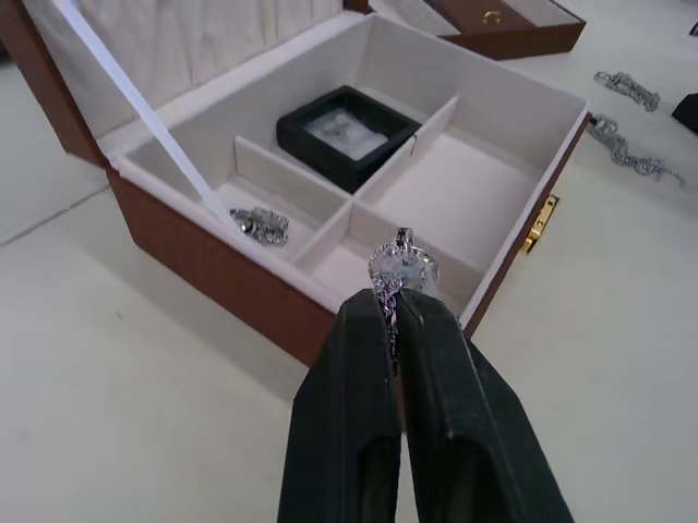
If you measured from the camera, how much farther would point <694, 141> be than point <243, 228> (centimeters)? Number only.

13.1

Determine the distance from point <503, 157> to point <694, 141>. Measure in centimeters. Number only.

19.8

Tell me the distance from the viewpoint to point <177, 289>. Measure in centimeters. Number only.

22.2

